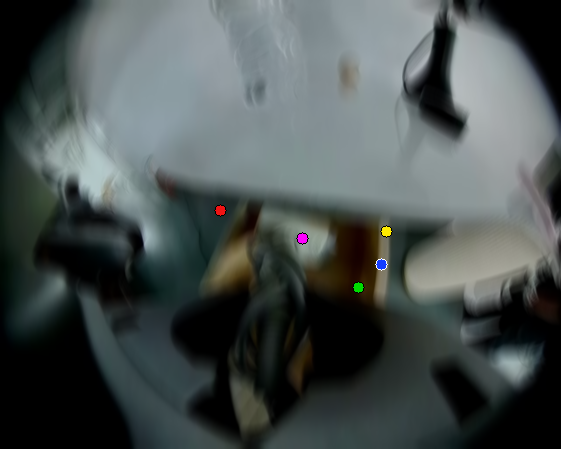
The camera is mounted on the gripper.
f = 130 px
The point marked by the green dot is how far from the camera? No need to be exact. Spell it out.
Seventeen centimetres.

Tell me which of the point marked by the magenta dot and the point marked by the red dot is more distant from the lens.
The point marked by the red dot.

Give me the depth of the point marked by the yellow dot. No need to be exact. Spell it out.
Fifteen centimetres.

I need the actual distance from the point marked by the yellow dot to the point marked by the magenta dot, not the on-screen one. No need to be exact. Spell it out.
Eleven centimetres.

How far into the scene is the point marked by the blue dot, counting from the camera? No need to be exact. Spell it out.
Thirteen centimetres.

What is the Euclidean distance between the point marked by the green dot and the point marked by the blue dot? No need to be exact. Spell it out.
Six centimetres.

